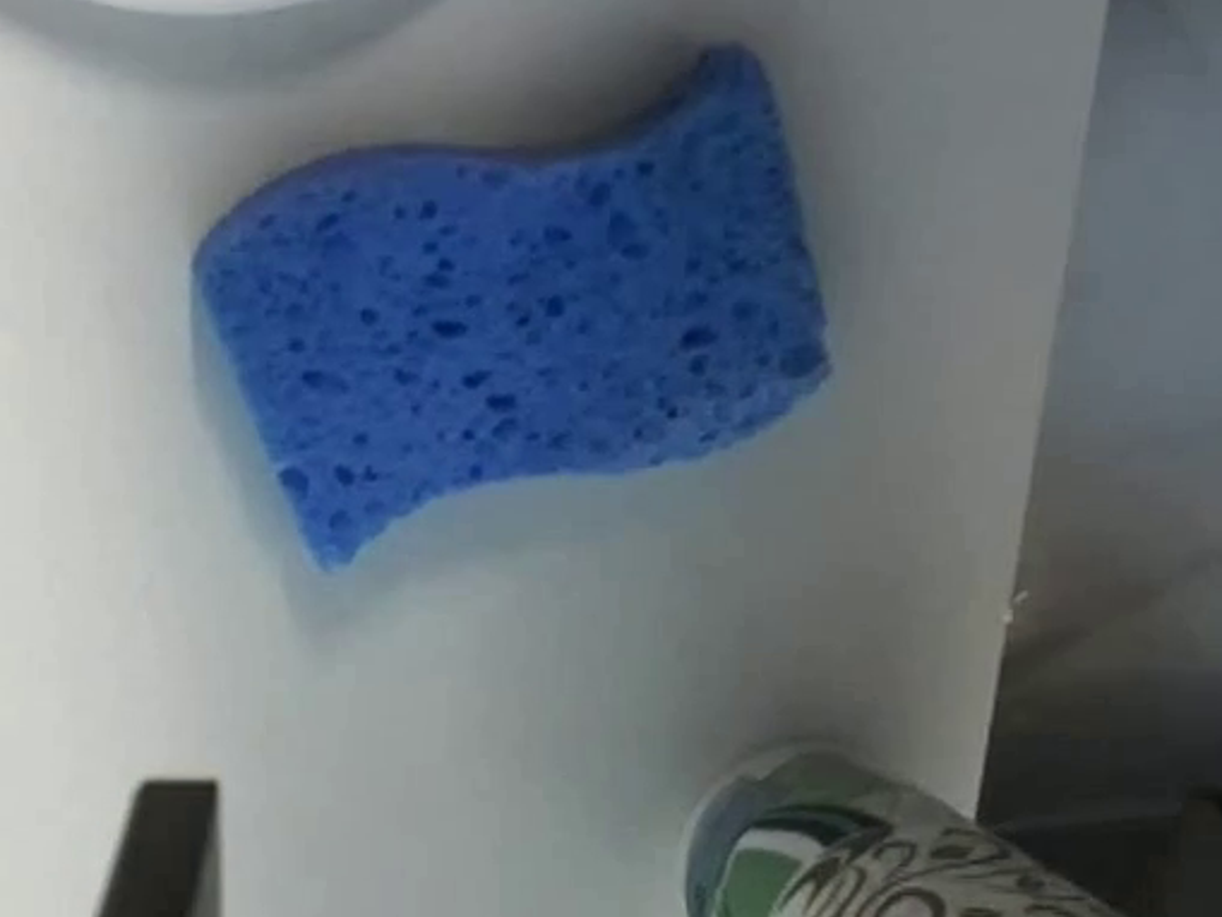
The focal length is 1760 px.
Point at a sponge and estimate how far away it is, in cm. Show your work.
Position in the image: (505, 315)
Edges: (242, 390), (800, 218)
Span in pixels = sqrt((800 - 242)^2 + (390 - 218)^2) = 584 px
Actual span: about 11.1 cm
Depth = focal length * actual span / span in pixels = 1760 * 11.1 / 584 = 33.5 cm
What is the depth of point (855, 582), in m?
0.392
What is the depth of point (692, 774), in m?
0.402
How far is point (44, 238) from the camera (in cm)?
32.6
